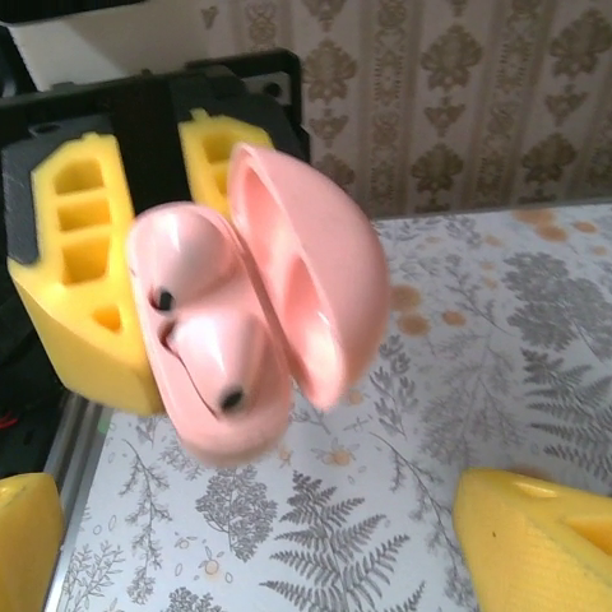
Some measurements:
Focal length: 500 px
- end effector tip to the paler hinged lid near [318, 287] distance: 4.6 centimetres
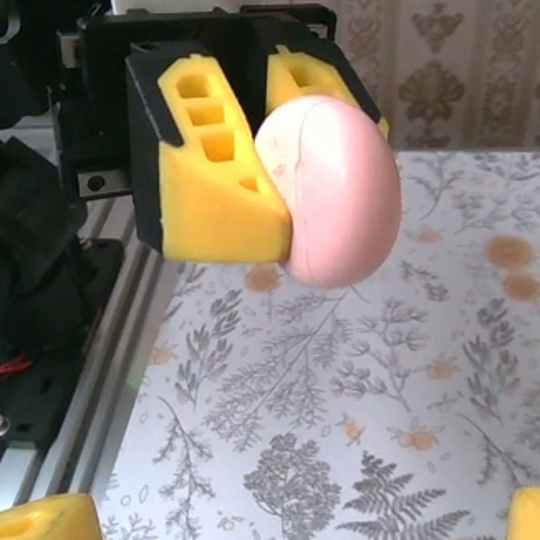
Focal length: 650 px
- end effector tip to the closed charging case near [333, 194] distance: 7.8 centimetres
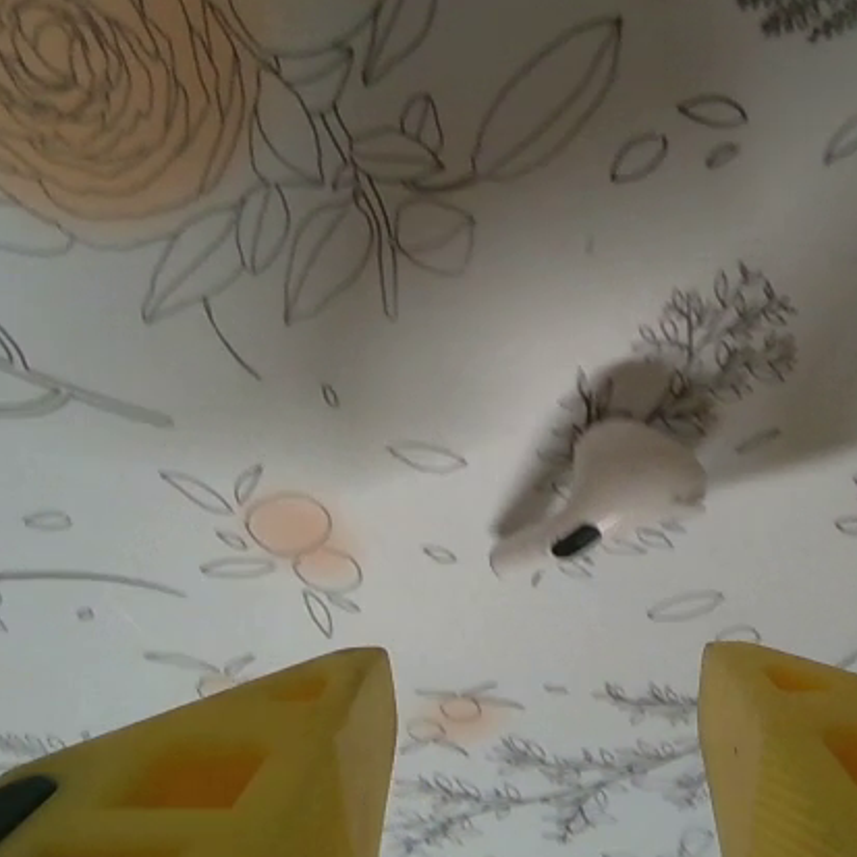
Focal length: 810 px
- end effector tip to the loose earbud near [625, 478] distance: 2.5 centimetres
